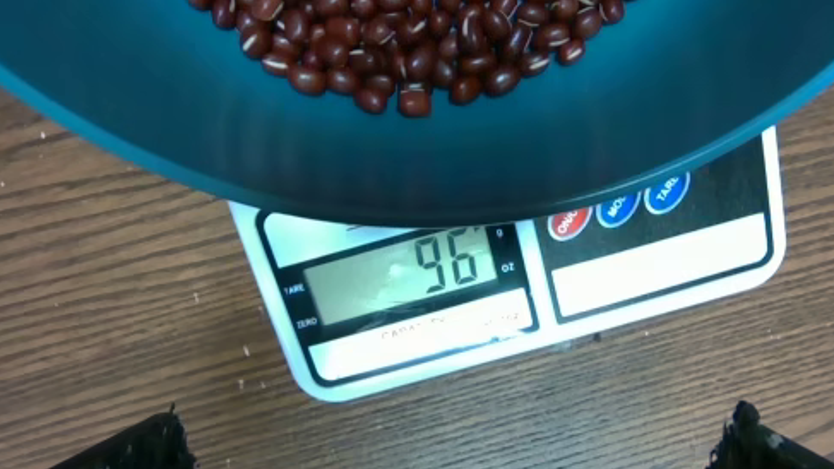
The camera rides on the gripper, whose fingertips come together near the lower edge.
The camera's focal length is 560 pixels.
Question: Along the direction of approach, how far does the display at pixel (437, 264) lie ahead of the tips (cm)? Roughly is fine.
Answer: 7 centimeters.

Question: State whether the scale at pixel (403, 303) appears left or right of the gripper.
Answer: Left.

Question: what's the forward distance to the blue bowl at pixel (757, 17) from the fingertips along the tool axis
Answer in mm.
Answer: 32 millimeters.

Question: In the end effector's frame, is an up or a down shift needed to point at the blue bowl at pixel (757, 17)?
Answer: Up.

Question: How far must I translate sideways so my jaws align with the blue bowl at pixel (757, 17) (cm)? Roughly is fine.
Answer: Right: 5 centimeters.

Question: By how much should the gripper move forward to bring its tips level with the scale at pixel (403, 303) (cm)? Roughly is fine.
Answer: 7 centimeters.

